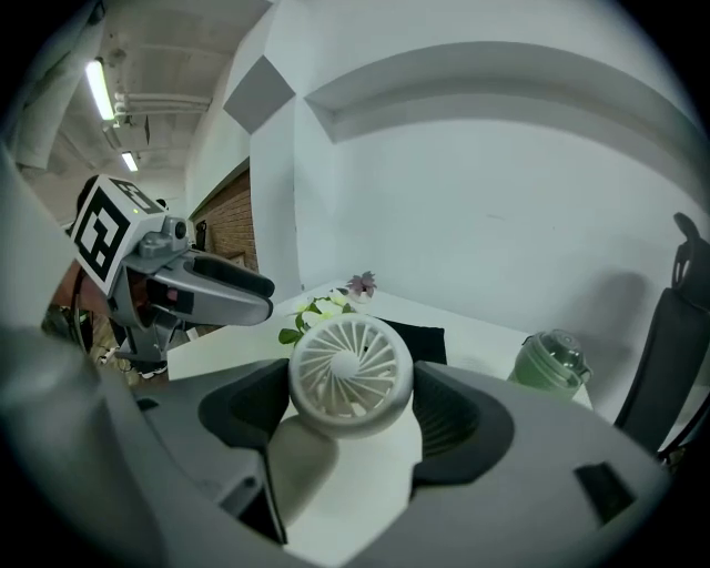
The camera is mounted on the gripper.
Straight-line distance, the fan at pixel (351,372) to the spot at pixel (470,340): 15.2 inches.
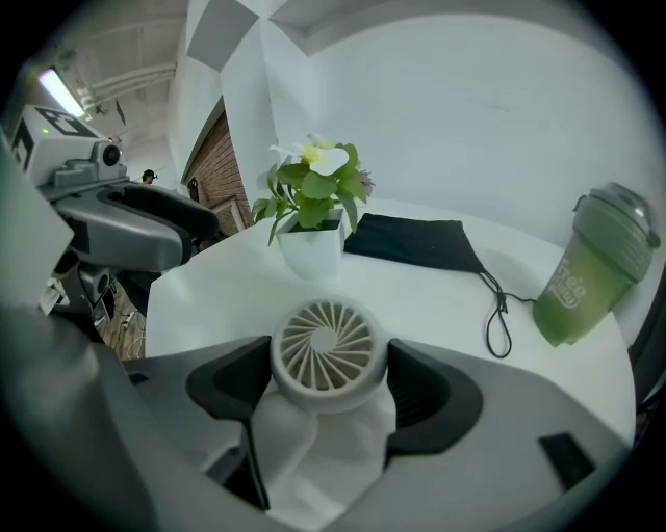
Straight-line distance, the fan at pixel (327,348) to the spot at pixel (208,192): 108.4 inches.
